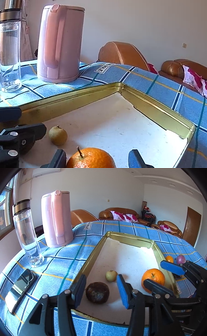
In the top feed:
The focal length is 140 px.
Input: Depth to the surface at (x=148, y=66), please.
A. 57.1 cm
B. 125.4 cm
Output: B.
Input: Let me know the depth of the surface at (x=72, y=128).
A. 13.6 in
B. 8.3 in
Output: B.
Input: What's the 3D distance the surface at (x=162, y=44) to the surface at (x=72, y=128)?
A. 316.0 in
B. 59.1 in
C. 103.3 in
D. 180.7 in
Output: C.
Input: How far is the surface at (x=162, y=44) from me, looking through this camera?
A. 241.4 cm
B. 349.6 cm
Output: A.
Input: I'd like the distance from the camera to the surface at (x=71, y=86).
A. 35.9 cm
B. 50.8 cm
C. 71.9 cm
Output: A.
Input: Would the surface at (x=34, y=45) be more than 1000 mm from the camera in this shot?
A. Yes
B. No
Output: A.
